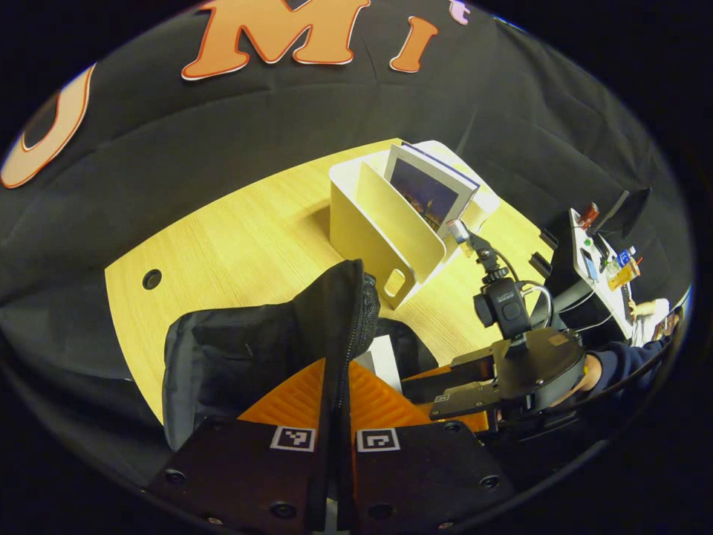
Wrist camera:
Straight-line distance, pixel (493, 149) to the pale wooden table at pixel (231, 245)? It's about 1.157 m.
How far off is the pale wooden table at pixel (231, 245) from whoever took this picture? Maybe 0.478 m.
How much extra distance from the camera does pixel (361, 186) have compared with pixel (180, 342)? 0.166 m behind.
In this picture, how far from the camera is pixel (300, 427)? Roughly 0.067 m.
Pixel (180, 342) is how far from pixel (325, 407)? roughly 0.329 m
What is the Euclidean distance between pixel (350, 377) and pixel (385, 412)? Close to 0.034 m.
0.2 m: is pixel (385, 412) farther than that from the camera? no
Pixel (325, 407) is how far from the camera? Its depth is about 0.083 m.
